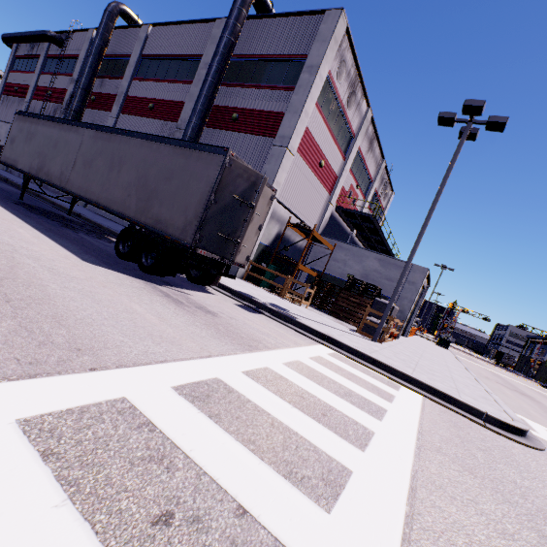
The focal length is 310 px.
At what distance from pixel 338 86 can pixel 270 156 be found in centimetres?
683

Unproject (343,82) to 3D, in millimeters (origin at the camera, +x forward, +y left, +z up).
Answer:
(19674, -4290, 11663)

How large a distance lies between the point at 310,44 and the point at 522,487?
66.3 ft

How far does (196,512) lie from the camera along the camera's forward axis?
1.86 m

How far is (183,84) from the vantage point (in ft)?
70.8

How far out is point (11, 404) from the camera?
208 centimetres

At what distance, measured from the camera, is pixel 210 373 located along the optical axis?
156 inches

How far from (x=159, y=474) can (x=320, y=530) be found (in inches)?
47.1

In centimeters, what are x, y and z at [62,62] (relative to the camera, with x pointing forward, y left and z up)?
(3041, 2070, 2063)

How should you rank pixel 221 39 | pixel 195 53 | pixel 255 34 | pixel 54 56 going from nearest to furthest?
pixel 221 39 → pixel 255 34 → pixel 195 53 → pixel 54 56

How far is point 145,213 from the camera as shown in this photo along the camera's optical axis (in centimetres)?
937

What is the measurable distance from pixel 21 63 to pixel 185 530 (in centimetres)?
5009

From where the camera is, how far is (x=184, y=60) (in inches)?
870

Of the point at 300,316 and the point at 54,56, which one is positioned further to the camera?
the point at 54,56

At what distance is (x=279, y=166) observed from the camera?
55.0ft

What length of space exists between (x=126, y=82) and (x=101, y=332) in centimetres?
2736

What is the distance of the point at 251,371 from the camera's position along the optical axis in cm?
464

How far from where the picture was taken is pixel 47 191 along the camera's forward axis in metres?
25.3

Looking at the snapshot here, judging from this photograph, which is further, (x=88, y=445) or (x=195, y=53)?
(x=195, y=53)

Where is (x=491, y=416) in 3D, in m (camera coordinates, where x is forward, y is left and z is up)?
(7.54, -5.22, -3.45)

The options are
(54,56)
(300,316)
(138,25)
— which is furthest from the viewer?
(54,56)

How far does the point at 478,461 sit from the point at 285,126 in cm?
1641
